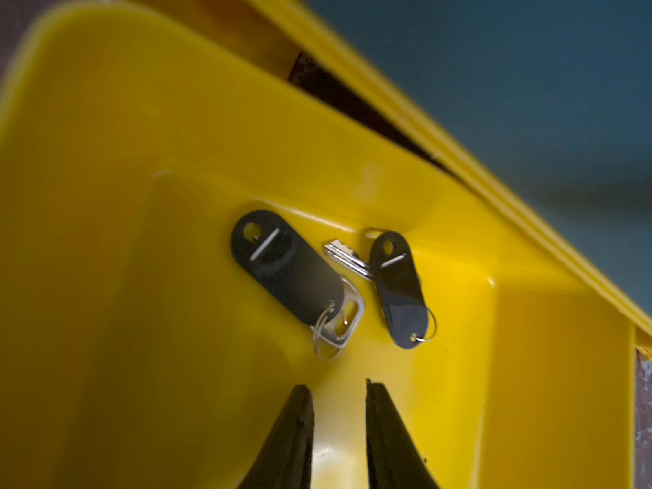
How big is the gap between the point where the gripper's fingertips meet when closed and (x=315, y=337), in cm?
2.3

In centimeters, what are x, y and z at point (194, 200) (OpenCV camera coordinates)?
(-4.6, -1.5, 9.9)

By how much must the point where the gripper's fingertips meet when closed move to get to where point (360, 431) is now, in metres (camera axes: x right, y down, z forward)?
(0.010, 0.025, 0.021)

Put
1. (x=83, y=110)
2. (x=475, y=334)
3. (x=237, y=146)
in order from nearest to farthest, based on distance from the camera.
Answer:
(x=83, y=110) < (x=237, y=146) < (x=475, y=334)

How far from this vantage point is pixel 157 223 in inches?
3.69

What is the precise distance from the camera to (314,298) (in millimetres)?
110

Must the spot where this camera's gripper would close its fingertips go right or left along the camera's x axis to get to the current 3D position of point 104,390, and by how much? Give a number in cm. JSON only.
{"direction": "left", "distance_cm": 7.0}

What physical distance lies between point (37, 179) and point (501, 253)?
162mm

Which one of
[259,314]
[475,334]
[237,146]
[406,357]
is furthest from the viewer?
[475,334]

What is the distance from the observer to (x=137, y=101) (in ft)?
0.22

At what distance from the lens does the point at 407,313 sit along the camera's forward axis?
12.5 centimetres

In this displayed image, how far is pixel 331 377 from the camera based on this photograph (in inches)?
4.47

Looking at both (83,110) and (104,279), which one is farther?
(104,279)

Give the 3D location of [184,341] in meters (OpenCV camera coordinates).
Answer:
(-0.047, 0.030, 0.094)

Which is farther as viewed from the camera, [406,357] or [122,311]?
[406,357]

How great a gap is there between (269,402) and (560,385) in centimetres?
13.1

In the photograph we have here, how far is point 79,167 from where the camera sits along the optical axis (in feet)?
0.21

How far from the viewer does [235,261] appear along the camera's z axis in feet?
0.34

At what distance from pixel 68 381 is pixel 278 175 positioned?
0.08 metres

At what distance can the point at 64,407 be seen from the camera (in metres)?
0.08

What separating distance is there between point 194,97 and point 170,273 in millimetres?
54

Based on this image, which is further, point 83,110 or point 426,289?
point 426,289

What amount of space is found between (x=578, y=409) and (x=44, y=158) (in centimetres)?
19.4

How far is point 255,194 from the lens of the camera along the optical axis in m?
0.11

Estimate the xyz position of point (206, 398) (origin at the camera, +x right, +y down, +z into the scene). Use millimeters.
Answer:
(-40, 49, 95)

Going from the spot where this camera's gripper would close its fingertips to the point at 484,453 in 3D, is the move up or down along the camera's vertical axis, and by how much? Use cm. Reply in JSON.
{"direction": "down", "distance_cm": 5.4}

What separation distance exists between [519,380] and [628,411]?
40 millimetres
